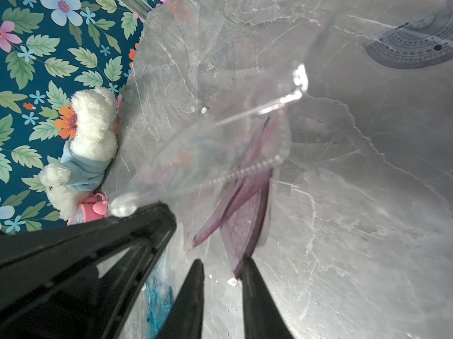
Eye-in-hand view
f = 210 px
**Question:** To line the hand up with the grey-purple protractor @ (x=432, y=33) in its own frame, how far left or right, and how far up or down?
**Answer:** 20.9 cm to the right, then 9.3 cm up

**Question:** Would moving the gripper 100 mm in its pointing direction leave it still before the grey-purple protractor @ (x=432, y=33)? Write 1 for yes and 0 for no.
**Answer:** 1

